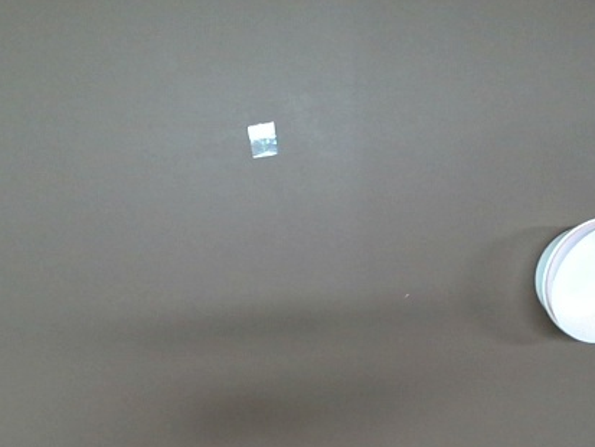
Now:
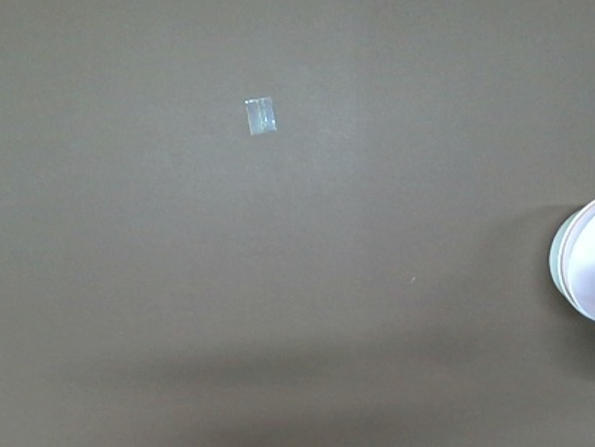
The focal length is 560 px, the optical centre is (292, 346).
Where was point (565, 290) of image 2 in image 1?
[548, 308]
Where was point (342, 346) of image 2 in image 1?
[338, 358]
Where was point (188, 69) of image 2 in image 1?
[193, 94]
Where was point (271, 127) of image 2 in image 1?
[273, 151]
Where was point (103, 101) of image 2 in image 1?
[110, 124]
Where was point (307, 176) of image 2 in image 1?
[307, 198]
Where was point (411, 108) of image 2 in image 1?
[407, 134]
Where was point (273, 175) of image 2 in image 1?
[274, 196]
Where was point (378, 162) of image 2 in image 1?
[375, 185]
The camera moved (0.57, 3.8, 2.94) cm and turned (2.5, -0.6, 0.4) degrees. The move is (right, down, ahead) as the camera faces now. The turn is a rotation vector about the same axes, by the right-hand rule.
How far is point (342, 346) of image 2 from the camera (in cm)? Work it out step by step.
Same point in image 1: (338, 358)
Lens distortion: small
With the camera's turn undone = (338, 358) rotated by (-2.5, 0.6, -0.4) degrees = (344, 382)
Parallax in y = 382 - 346 = 36 px
Pixels from centre = 382 - 346 = 36 px
Depth = (focal length · move down - pixels from centre · move ahead) / parallax = (560 · 3.8 - 36 · 2.94) / 36 = (2128 - 105.84) / 36 = 2022.16 / 36 = 56.2 cm
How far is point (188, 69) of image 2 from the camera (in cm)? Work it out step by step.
Same point in image 1: (193, 94)
Lens distortion: small
With the camera's turn undone = (193, 94) rotated by (-2.5, 0.6, -0.4) degrees = (199, 124)
Parallax in y = 124 - 69 = 55 px
Pixels from centre = 124 - 346 = -222 px
Depth = (focal length · move down - pixels from centre · move ahead) / parallax = (560 · 3.8 - (-222) · 2.94) / 55 = (2128 - (-652.68)) / 55 = 2780.68 / 55 = 50.6 cm
